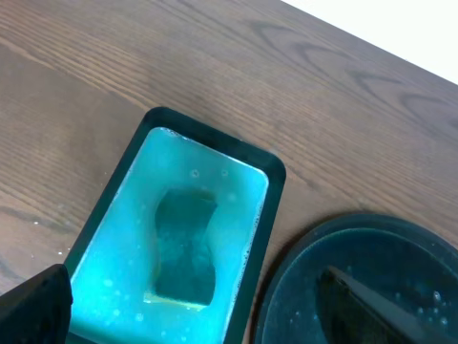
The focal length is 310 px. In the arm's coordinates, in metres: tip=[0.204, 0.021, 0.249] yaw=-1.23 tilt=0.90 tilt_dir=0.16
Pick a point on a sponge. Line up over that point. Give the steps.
Sponge: pixel (184, 246)
Going straight down, the gripper lands at: (139, 302)
Offset right in the image ≈ 0.042 m
Offset up in the image ≈ 0.056 m
Image right, in the arm's axes = (cos(yaw), sin(yaw)) = (cos(-1.23), sin(-1.23)) = (0.334, -0.942)
Image up, in the arm's axes = (-sin(yaw), cos(yaw)) = (0.942, 0.334)
Move = offset right · image right + offset up · image up = 0.042 · (0.334, -0.942) + 0.056 · (0.942, 0.334) = (0.067, -0.021) m
Target = tip + move = (0.204, 0.021) + (0.067, -0.021) = (0.271, 0.000) m
Distance to move = √(0.067² + (-0.021)²) = 0.070 m
Lined up already (within 0.02 m)? 0.070 ≥ 0.02, so no
